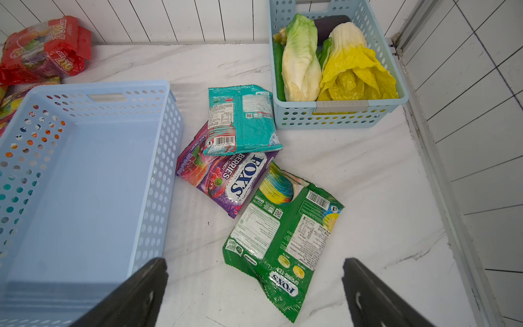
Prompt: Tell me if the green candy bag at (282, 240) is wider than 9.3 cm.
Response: yes

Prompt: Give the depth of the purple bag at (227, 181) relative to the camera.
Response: around 30.6 cm

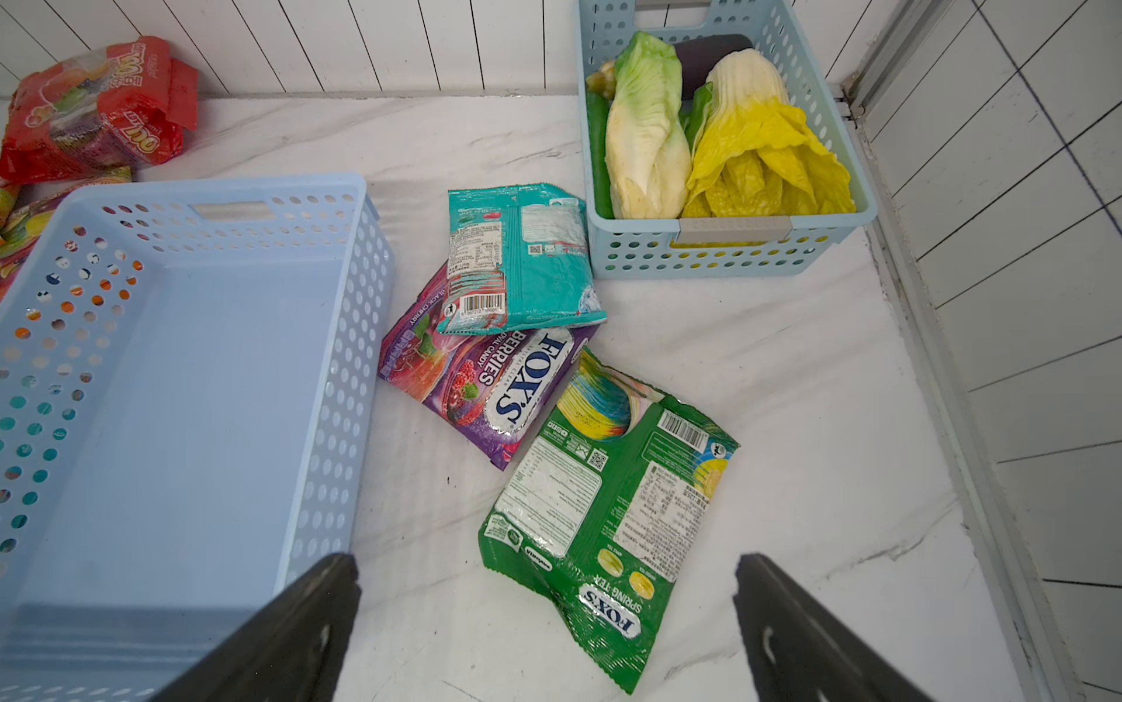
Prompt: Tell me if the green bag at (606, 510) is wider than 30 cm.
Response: no

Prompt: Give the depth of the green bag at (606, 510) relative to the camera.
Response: around 27.4 cm

